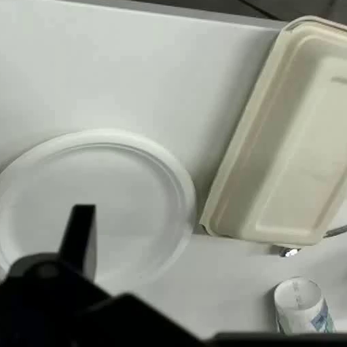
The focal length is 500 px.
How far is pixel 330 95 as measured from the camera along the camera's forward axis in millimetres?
448

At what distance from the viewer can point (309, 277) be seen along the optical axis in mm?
696

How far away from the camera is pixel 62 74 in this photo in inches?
17.24

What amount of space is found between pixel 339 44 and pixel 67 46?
0.765 feet

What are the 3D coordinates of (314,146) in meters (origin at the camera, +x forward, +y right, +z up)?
(0.473, 0.129, 0.025)

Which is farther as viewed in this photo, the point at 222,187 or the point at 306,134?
the point at 222,187

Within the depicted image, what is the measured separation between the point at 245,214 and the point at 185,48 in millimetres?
170

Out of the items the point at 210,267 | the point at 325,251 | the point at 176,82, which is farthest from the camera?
the point at 325,251

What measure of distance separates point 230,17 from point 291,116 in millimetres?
111

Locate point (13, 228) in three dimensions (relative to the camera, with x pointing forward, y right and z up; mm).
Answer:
(505, -165, -58)

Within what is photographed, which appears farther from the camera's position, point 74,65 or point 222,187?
point 222,187

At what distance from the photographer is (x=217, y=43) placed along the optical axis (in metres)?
0.467

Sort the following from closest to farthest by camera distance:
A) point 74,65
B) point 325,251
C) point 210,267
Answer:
point 74,65
point 210,267
point 325,251

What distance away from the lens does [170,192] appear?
1.741ft

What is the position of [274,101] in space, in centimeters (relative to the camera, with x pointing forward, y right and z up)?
(45.0, 8.8, 6.4)

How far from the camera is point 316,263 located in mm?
686

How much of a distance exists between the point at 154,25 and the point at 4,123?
16.2cm

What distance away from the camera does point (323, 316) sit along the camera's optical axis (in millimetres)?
647

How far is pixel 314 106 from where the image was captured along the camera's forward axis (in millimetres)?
449

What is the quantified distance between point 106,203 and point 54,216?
5.5cm

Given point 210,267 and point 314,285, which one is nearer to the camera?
point 210,267

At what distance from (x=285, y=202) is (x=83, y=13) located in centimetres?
26.1

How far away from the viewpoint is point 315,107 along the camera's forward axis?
0.450 meters
